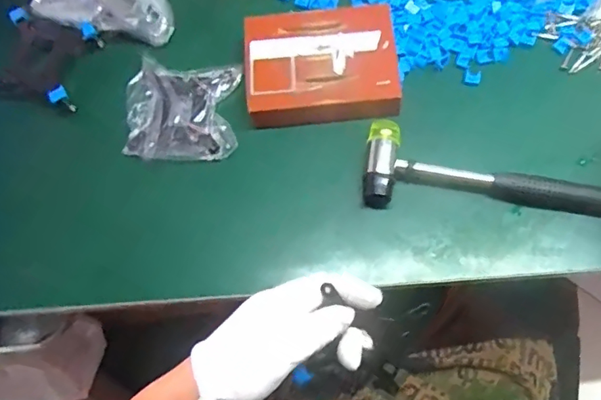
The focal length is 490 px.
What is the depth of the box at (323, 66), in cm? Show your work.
Edges: (244, 69), (399, 69)
Physical size ≈ 14.6 cm
Size in pixels = 399 - 244 = 155 px
Distance = focal length * physical size / size in pixels = 490 * 14.6 / 155 = 46.2 cm
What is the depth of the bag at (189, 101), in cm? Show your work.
Edges: (127, 84), (239, 84)
Physical size ≈ 10.7 cm
Size in pixels = 239 - 127 = 112 px
Distance = focal length * physical size / size in pixels = 490 * 10.7 / 112 = 46.8 cm
